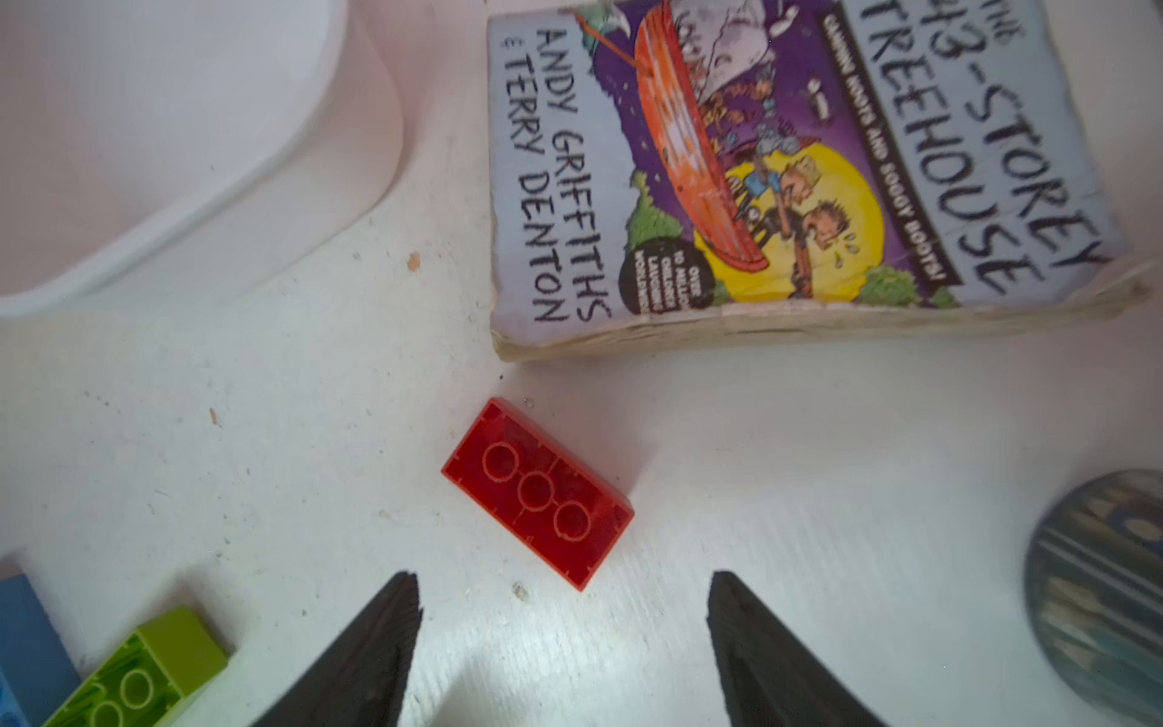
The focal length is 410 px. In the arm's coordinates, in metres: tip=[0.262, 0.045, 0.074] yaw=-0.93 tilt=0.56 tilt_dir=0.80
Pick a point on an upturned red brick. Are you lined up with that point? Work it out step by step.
Upturned red brick: at (537, 492)
Where the gripper would land: (570, 523)
Error right in the picture ~ -0.011 m
Error up in the picture ~ 0.010 m
Picture right, in the arm's axes = (cos(yaw), sin(yaw)) = (cos(-0.93), sin(-0.93)) = (0.598, -0.802)
Picture up, in the arm's axes = (-sin(yaw), cos(yaw)) = (0.802, 0.598)
Move = error right * picture right + error up * picture up = -0.011 * (0.598, -0.802) + 0.010 * (0.802, 0.598) = (0.001, 0.015) m
New position = tip + move = (0.262, 0.045) + (0.001, 0.015) = (0.263, 0.060) m
Length of the move = sqrt(0.001**2 + 0.015**2) = 0.015 m
Lined up (within 0.02 m)? 0.015 < 0.02, so yes
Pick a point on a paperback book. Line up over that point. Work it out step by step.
Paperback book: at (785, 159)
Where the gripper would land: (570, 523)
Error right in the picture ~ 0.077 m
Error up in the picture ~ 0.118 m
Picture right, in the arm's axes = (cos(yaw), sin(yaw)) = (cos(-0.93), sin(-0.93)) = (0.598, -0.802)
Picture up, in the arm's axes = (-sin(yaw), cos(yaw)) = (0.802, 0.598)
Move = error right * picture right + error up * picture up = 0.077 * (0.598, -0.802) + 0.118 * (0.802, 0.598) = (0.141, 0.009) m
New position = tip + move = (0.262, 0.045) + (0.141, 0.009) = (0.403, 0.054) m
Length of the move = sqrt(0.141**2 + 0.009**2) = 0.141 m
Already lined up (within 0.02 m)? 0.141 >= 0.02, so no
